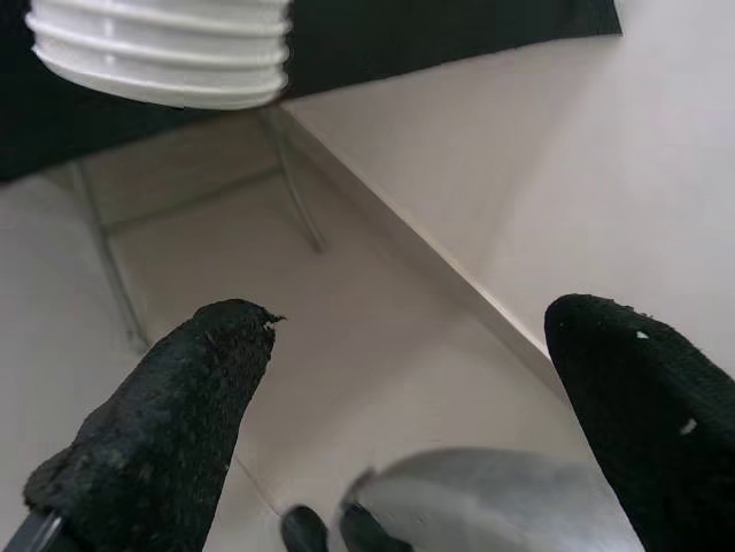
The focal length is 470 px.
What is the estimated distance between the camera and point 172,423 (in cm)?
6.1

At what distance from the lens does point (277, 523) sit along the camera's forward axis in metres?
0.73

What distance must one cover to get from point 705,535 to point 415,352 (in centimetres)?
89.1

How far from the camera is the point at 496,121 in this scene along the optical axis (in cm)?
87.0

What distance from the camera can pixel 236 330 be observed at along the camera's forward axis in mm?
84

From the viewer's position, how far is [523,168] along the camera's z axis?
88.2 cm

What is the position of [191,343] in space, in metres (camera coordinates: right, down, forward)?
(-0.029, 0.011, 0.074)

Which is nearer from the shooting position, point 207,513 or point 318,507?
point 207,513

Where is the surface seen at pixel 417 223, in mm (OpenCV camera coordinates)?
(100, -122, 1108)

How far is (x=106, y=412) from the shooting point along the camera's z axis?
61mm

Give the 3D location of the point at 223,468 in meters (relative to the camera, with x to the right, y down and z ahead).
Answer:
(-0.025, 0.032, 0.078)

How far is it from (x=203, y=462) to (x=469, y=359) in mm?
945

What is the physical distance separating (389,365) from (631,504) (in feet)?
2.80

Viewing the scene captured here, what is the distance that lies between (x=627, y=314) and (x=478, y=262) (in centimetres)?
98.5

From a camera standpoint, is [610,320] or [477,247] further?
[477,247]

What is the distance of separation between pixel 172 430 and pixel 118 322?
0.85 meters

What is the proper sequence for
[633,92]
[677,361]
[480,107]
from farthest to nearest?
[480,107] → [633,92] → [677,361]

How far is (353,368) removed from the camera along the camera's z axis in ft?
2.92

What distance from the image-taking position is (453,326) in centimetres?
101.4

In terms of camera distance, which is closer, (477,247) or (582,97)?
(582,97)

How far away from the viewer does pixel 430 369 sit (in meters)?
0.93

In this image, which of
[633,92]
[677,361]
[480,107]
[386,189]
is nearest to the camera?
[677,361]

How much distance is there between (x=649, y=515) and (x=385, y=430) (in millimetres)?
823
